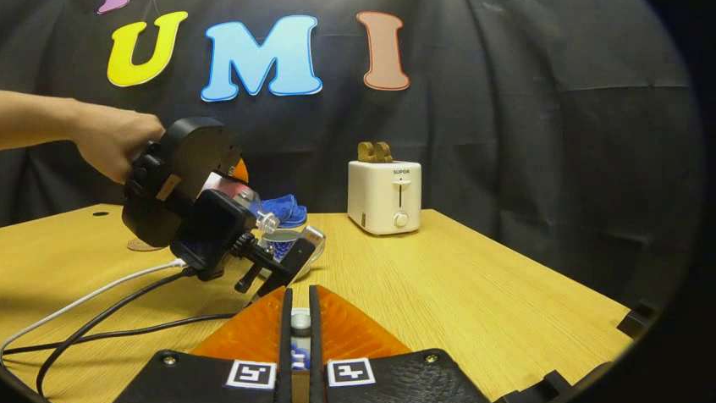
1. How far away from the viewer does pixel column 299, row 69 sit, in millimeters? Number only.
671
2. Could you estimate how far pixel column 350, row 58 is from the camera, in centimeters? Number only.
69.8
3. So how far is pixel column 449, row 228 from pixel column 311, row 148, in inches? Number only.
17.2
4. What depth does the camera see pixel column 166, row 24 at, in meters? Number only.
0.538
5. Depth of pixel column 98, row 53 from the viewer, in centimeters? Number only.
46.9
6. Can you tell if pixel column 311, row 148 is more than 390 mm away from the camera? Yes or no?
Yes
